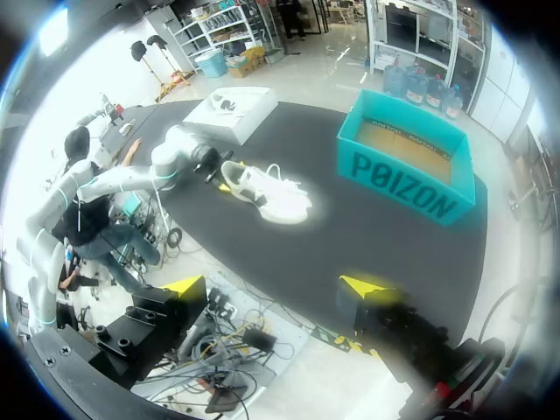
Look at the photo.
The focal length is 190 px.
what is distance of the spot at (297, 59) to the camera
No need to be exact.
about 2.5 m

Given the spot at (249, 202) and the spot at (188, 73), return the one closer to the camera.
the spot at (249, 202)

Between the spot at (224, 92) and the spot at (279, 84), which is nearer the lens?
the spot at (224, 92)

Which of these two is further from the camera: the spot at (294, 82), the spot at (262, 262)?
the spot at (294, 82)

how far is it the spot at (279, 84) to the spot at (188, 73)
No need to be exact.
about 3.4 m

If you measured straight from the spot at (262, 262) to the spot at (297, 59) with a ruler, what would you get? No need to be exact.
about 3.6 m

